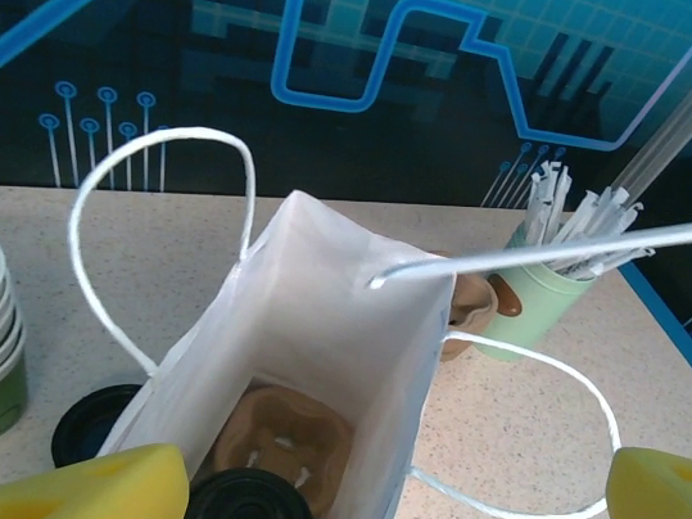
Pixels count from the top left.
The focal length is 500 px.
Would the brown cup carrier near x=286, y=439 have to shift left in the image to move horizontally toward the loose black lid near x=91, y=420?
yes
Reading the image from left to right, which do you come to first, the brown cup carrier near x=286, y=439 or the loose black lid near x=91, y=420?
the loose black lid
